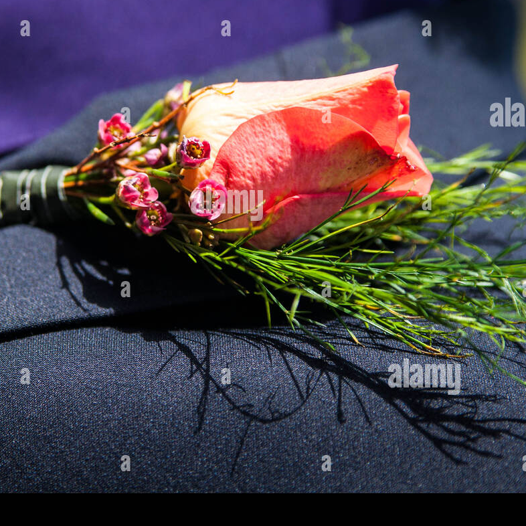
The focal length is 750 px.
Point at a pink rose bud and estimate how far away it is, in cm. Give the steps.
Location: (306, 147)
Edges: (183, 138), (412, 144)
Span in pixels = sqrt((412 - 183)**2 + (144 - 138)**2) = 229 px
Actual span ~ 4.5 cm
Depth = focal length * actual span / span in pixels = 750 * 4.5 / 229 = 14.7 cm
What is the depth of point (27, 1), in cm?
22.8
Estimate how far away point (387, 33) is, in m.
0.237
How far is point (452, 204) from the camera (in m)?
0.176
